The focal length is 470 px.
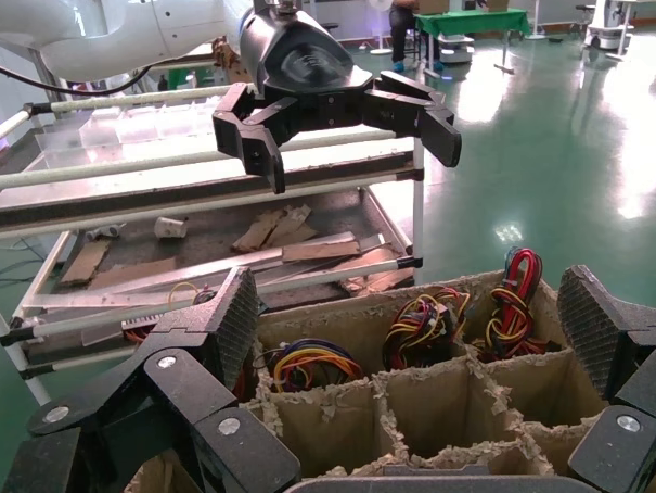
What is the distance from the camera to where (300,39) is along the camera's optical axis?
35.7cm

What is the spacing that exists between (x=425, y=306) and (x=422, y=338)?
0.095 ft

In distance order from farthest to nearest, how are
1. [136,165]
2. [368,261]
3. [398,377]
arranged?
[368,261]
[136,165]
[398,377]

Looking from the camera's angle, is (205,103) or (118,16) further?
(205,103)

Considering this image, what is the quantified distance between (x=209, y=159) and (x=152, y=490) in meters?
0.80

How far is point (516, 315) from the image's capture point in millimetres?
466

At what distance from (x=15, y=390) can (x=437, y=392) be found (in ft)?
6.00

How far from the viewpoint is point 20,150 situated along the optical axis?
55.57 inches

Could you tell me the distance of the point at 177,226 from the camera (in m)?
1.69

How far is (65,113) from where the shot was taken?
1.56 meters

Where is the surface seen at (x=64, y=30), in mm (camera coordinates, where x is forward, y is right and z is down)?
(536, -279, -230)

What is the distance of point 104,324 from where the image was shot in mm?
1293

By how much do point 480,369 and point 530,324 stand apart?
3.93 inches

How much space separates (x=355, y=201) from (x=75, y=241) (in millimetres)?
1012

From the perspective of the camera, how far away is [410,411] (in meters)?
0.42

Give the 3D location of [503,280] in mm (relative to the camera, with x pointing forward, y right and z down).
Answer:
(486, 187, 36)

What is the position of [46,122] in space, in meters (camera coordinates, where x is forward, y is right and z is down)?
(1.601, -0.892, -0.396)

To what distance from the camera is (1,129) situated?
134.5 centimetres

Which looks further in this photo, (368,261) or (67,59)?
(368,261)

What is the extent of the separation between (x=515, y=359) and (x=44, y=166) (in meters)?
1.34

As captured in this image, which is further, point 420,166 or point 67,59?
point 420,166

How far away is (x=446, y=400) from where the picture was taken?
42.6 cm

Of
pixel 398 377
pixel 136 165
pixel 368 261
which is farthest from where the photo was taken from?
pixel 368 261
